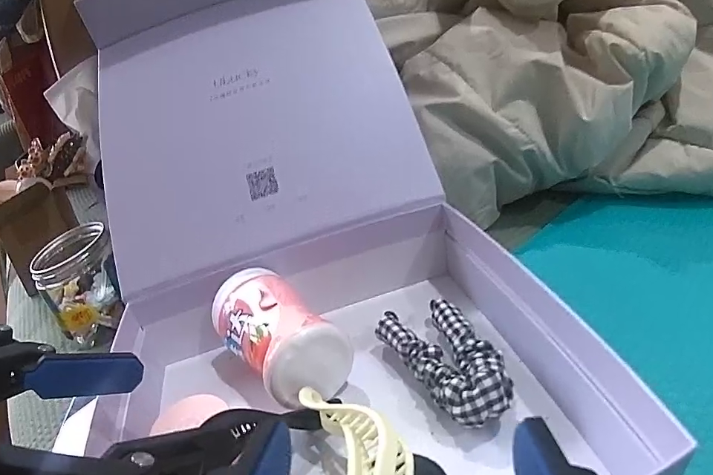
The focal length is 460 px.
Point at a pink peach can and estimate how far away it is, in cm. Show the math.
Location: (275, 337)
Edges: (252, 369), (308, 309)
Span in pixels = √((308 - 252)² + (369 - 309)²) = 82 px
True span ≈ 4.2 cm
Depth = focal length × true span / span in pixels = 460 × 4.2 / 82 = 23.6 cm
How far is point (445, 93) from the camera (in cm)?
33.4
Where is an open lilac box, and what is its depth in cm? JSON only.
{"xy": [597, 385], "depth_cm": 17.6}
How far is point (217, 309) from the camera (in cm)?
25.2
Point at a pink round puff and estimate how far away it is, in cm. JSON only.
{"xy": [190, 412], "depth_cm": 21.7}
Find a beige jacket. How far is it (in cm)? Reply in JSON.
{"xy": [553, 38], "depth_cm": 32.1}
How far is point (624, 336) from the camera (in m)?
0.255
